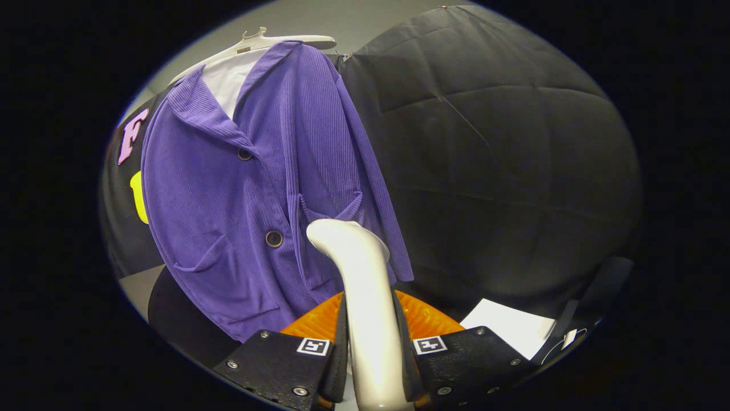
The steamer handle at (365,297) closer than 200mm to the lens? yes
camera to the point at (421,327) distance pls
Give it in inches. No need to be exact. 3in
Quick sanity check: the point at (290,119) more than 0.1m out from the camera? yes
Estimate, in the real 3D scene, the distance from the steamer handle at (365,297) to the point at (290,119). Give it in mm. 249mm
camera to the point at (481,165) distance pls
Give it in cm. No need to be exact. 46cm
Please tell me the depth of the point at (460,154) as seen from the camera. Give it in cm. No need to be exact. 51cm
